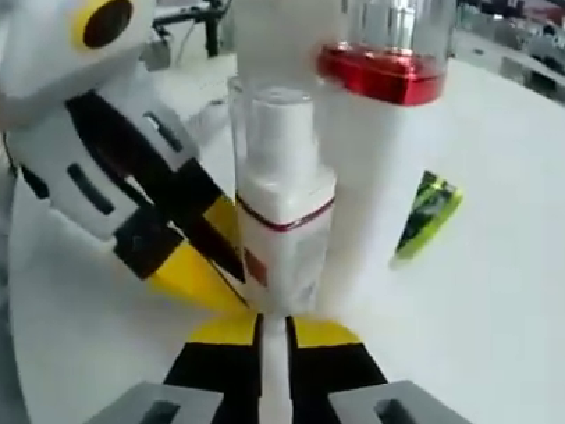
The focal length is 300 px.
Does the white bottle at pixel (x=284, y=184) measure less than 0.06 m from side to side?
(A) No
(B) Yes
B
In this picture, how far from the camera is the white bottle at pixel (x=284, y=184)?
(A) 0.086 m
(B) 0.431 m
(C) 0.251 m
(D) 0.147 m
A
